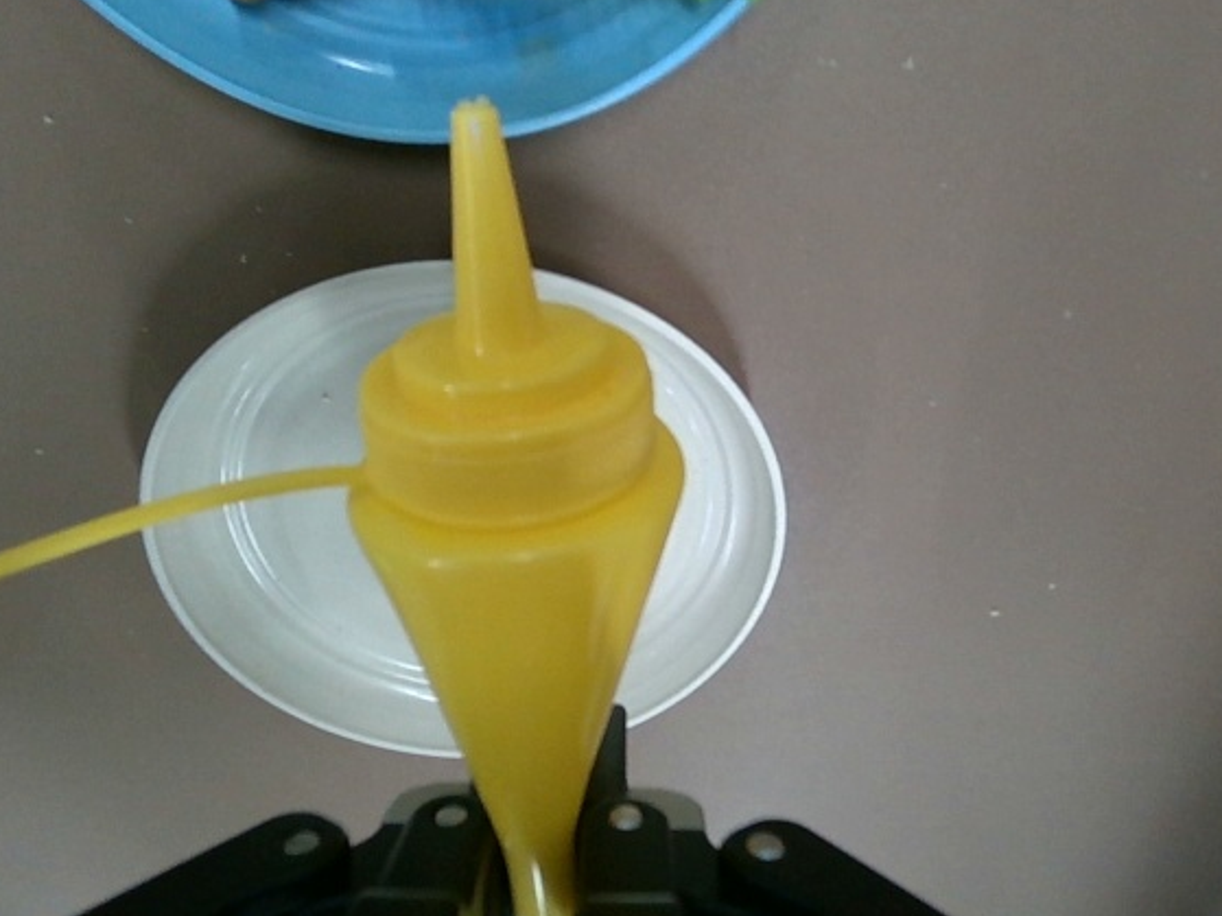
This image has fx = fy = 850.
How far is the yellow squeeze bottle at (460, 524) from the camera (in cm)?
12.0
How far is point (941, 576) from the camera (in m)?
0.332
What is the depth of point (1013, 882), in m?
0.477
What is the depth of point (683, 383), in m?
0.251
